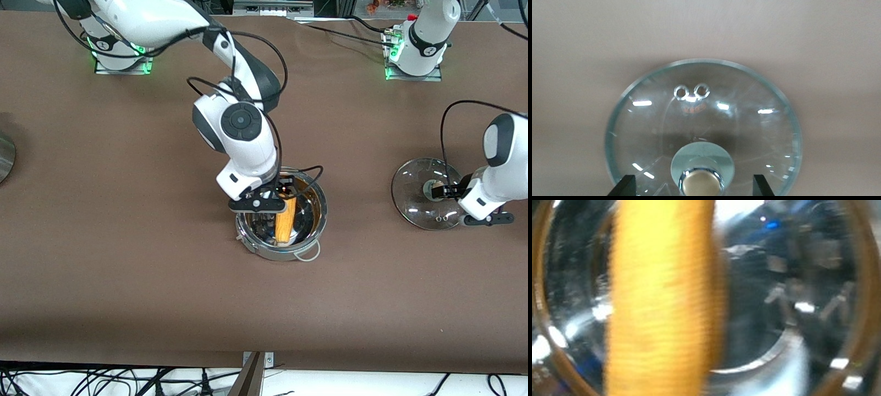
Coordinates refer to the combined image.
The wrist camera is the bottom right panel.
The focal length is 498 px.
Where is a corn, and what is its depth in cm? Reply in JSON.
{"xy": [662, 304], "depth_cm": 21.5}
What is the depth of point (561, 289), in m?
0.29
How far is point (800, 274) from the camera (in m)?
0.28
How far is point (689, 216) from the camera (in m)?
0.22
